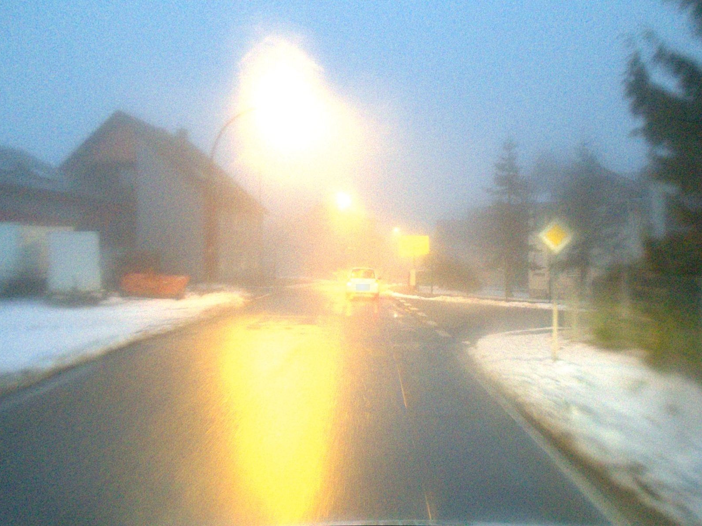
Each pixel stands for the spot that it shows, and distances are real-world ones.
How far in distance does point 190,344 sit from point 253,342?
4.19 ft

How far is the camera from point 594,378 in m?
9.16

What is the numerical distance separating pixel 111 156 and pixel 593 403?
45618 millimetres

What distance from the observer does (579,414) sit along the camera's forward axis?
7082mm

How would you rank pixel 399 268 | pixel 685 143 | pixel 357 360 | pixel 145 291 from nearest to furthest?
pixel 357 360, pixel 685 143, pixel 145 291, pixel 399 268

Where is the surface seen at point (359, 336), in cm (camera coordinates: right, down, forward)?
(19, 154, 1557)

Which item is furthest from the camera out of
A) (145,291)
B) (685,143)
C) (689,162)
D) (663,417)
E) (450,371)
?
(145,291)

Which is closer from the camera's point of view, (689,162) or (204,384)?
(204,384)

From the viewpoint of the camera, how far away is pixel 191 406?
25.2ft

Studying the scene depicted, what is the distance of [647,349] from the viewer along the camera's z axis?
9326mm

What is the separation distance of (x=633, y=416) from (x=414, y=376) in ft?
10.7

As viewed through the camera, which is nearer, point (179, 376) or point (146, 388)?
point (146, 388)

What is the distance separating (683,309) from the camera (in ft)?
27.4

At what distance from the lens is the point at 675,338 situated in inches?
339

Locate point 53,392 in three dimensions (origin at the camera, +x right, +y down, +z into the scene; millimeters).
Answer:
(-3499, 1449, 8503)

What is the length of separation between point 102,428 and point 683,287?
261 inches

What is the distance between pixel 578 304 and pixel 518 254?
2.54 m

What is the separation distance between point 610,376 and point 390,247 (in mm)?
59247

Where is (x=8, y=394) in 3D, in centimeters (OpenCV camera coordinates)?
(-390, 143, 826)

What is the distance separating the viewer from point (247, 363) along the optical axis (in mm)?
11051

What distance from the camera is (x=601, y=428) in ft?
21.7

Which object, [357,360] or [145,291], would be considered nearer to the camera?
[357,360]

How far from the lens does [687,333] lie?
8208 mm
